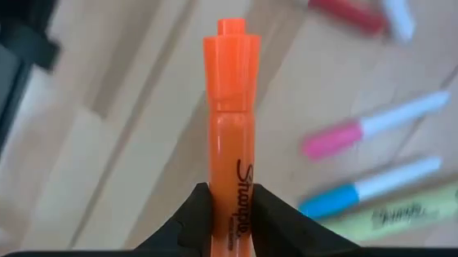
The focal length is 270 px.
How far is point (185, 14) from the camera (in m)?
0.18
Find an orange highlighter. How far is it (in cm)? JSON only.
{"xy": [231, 48], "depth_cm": 7.7}
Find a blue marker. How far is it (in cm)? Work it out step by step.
Position in the image: (331, 202)
Opposite edges: (367, 178), (375, 197)
Apparent span = √((375 - 367)² + (197 - 178)²) = 21 px
Actual span ≈ 1.2 cm
Depth = focal length × actual span / apparent span = 270 × 1.2 / 21 = 15.4 cm
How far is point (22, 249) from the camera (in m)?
0.24
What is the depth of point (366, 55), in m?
0.16
